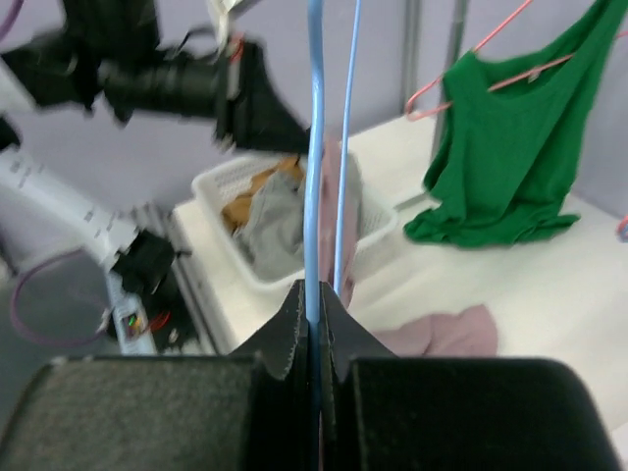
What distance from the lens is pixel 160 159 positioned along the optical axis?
83.5 centimetres

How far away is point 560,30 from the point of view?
651 mm

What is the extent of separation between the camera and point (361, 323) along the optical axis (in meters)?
0.605

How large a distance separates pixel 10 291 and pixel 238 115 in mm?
687

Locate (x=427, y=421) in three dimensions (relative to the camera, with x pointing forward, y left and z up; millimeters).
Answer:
(30, -9, -15)

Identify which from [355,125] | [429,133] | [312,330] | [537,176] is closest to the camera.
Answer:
[312,330]

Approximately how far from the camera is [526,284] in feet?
2.044

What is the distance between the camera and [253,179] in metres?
0.737

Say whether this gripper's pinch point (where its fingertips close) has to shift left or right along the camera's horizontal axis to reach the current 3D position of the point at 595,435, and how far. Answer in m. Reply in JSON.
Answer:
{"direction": "right", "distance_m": 0.024}

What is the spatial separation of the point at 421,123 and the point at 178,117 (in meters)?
0.795

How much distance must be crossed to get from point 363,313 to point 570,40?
1.554ft

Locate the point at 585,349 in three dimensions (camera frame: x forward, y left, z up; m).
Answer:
(0.534, -0.376, -0.155)

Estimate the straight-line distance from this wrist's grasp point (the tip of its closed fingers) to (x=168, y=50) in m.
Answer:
0.294

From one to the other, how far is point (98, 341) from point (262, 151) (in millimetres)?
474

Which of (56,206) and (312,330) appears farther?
(56,206)

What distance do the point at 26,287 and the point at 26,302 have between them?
0.046 m

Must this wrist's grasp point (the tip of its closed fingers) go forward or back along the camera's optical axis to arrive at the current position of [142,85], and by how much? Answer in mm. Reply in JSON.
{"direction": "forward", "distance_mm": 185}

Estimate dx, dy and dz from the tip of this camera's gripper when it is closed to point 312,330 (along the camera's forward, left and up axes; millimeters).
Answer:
(-52, 0, -4)

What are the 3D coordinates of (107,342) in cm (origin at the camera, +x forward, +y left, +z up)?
(62.7, 34.6, -17.0)

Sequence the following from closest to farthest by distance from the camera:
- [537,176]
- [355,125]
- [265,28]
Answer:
[537,176] < [265,28] < [355,125]

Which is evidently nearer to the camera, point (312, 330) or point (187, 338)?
point (312, 330)

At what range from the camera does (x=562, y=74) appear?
50.9cm

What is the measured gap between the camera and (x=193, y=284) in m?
0.700

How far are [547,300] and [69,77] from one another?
0.676 metres

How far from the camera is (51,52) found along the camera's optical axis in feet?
1.068

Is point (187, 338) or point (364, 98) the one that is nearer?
point (187, 338)

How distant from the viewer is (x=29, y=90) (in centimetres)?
35.2
